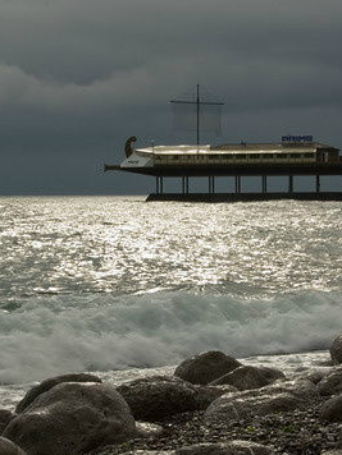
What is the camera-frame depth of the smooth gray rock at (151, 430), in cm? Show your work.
Edges: (135, 428), (163, 430)
Actual span parallel to the image plane ≈ 20.5 cm
Span in the image = √((163 − 135)² + (430 − 428)²) = 28 px
Focal length ≈ 920 px
Distance = focal length × actual span / span in the image = 920 × 20.5 / 28 = 673.6 cm
